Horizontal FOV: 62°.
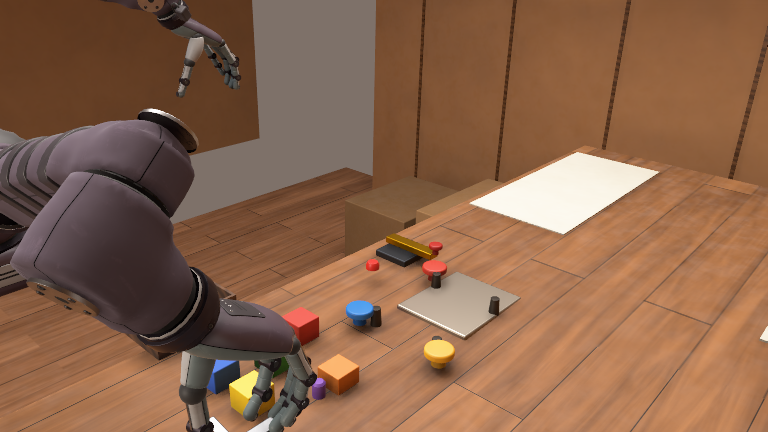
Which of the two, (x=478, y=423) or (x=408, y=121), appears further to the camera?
(x=408, y=121)

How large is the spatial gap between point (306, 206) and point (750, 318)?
283.6 centimetres

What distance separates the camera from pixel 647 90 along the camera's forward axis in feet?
8.54

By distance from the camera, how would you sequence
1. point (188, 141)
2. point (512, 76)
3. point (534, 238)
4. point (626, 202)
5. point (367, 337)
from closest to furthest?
point (188, 141), point (367, 337), point (534, 238), point (626, 202), point (512, 76)

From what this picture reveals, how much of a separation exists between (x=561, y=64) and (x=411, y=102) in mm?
902

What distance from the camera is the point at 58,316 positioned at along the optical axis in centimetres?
261.6

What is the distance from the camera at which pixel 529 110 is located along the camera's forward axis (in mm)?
2990

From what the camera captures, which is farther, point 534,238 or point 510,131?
point 510,131

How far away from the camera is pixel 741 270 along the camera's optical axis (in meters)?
1.32

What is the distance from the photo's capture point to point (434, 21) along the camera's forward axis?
3.20 meters

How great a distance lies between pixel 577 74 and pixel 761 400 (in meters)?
2.07

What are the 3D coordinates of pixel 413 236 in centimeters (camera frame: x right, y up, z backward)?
(6.6, -4.6, -142.7)

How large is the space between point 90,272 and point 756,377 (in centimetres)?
99.8

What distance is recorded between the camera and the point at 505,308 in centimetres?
115.3

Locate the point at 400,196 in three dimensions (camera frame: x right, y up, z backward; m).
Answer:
(0.078, 0.092, -3.014)

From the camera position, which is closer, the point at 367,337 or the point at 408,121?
the point at 367,337

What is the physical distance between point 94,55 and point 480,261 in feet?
10.99

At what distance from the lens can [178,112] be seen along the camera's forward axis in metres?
4.37

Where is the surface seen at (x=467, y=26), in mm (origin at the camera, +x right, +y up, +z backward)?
(405, 919, -3084)

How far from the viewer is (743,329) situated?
1.11m

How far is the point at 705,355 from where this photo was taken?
1.04 meters

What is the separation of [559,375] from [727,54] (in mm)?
1917

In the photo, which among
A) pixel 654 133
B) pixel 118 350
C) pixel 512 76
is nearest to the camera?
pixel 118 350
